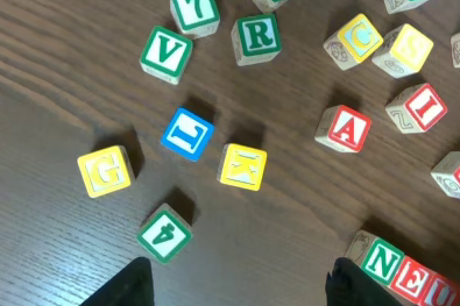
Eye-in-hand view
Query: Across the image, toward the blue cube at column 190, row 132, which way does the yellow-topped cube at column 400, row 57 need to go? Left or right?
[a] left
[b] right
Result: a
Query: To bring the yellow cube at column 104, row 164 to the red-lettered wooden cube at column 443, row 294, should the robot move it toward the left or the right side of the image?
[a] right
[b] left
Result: a
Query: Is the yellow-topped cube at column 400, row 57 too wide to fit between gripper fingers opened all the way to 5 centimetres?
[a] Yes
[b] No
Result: b
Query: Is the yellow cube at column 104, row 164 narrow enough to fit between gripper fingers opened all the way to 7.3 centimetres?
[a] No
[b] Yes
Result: b
